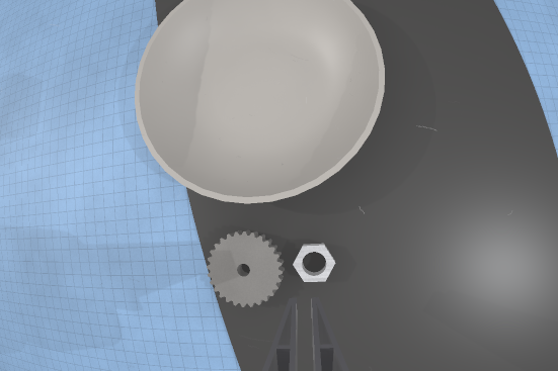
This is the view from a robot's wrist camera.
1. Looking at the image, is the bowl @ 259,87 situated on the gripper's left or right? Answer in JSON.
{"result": "left"}
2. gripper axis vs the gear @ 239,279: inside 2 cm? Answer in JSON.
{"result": false}
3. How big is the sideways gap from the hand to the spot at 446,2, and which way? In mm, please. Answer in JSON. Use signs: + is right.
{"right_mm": 97}
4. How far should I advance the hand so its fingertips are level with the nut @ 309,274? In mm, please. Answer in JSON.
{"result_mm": 47}
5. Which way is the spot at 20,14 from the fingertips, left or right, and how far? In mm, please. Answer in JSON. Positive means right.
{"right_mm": -274}
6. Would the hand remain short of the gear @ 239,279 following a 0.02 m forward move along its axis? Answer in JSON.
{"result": true}
